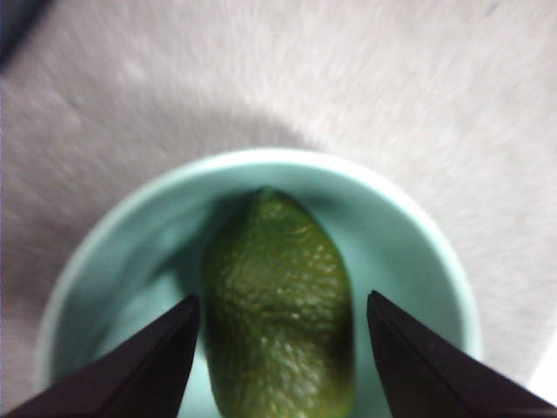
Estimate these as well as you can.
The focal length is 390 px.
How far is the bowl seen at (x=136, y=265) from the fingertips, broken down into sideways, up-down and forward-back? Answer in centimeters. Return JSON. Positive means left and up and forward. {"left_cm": 5.2, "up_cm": 0.6, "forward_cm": 1.5}
